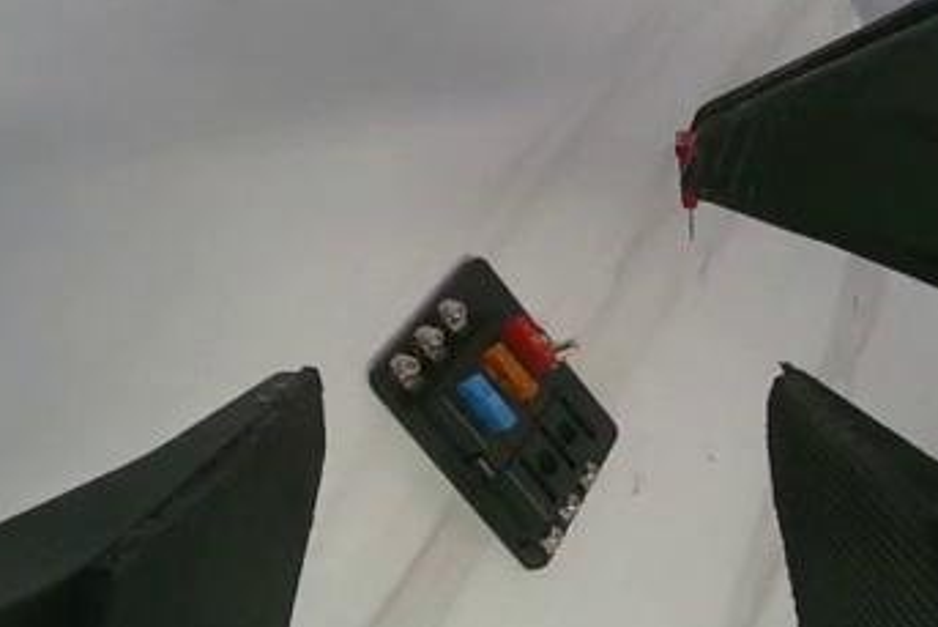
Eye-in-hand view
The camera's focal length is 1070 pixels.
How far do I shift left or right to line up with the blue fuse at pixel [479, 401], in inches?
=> Looks like 0.5 inches left.
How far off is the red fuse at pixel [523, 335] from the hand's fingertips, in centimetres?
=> Around 19.3 centimetres, I'd say.
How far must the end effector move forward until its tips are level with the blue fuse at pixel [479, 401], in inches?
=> 3.6 inches more.
